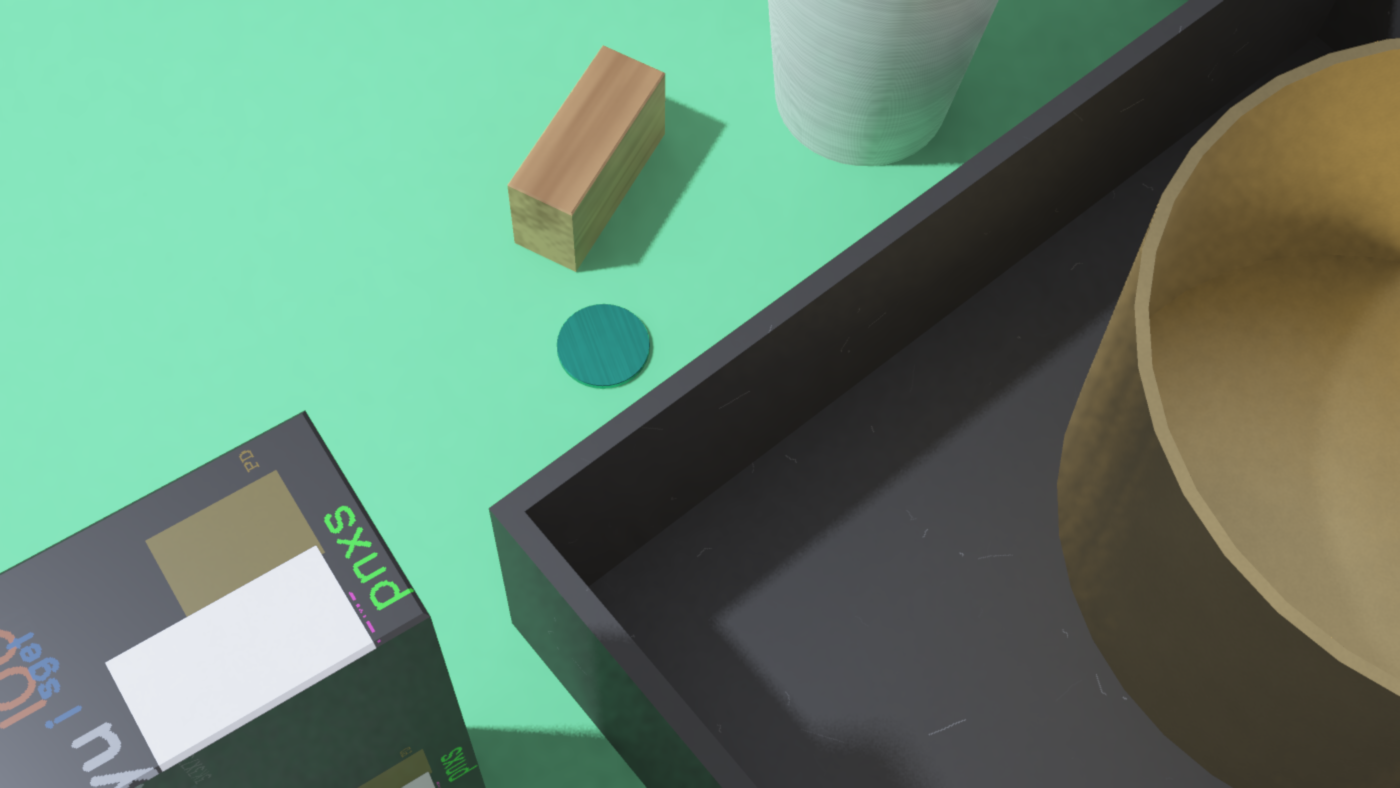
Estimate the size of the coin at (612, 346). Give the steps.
Physical span ≈ 2.5 cm
Edge pixels: (557, 346), (649, 346)
Span in the image = 649 − 557 = 92 px
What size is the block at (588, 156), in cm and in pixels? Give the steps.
Physical span ≈ 6.0 cm
Edge pixels: (528, 249), (647, 65)
Span in the image = √((647 − 528)² + (249 − 65)²) = 219 px
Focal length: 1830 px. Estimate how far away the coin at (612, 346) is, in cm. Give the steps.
Depth = focal length × physical span ÷ span in the image = 1830 × 2.5 ÷ 92 = 49.7 cm
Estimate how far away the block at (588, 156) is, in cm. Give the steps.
Depth = focal length × physical span ÷ span in the image = 1830 × 6.0 ÷ 219 = 50.1 cm
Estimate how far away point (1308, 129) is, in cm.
44.4
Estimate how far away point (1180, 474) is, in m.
0.373
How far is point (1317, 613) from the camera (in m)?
0.458
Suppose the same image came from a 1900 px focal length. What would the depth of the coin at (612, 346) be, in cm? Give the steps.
Depth = focal length × physical span ÷ span in the image = 1900 × 2.5 ÷ 92 = 51.6 cm
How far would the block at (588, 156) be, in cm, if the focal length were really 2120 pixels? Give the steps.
Depth = focal length × physical span ÷ span in the image = 2120 × 6.0 ÷ 219 = 58.1 cm
